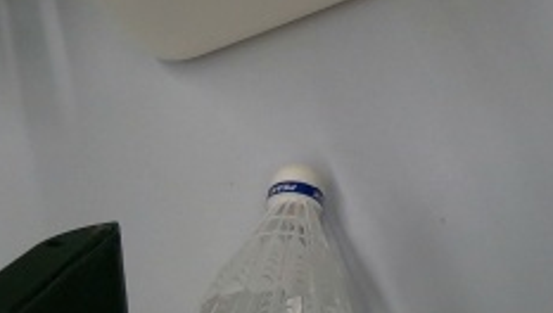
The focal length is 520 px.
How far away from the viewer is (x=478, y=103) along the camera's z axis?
25.4 cm

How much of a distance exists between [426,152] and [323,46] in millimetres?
84

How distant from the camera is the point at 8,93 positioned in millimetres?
318

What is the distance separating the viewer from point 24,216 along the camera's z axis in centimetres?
28.2

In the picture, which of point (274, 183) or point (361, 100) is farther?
point (361, 100)

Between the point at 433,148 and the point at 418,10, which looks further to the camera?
the point at 418,10

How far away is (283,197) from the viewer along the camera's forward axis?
0.752 ft

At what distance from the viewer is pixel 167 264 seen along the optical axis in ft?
0.831

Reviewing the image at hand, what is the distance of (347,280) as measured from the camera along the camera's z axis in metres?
0.231

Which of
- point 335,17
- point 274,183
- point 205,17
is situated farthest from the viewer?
point 335,17

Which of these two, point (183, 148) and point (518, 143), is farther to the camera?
point (183, 148)

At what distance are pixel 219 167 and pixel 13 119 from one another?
129 millimetres

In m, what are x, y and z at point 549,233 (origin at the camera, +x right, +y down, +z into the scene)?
(0.123, 0.035, 0.221)

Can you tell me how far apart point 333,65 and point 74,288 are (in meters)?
0.226

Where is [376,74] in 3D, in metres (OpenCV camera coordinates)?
(0.053, -0.043, 0.273)

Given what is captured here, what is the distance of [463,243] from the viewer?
0.744 ft

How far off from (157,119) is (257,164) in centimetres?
6.4

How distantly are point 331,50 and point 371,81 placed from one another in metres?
0.030

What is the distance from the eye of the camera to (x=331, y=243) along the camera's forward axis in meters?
0.240

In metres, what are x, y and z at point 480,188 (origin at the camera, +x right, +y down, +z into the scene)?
(0.097, 0.015, 0.236)

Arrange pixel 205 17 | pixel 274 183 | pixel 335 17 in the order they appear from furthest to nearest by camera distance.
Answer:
1. pixel 335 17
2. pixel 205 17
3. pixel 274 183

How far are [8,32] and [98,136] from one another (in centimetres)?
10.4

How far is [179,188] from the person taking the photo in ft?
0.883
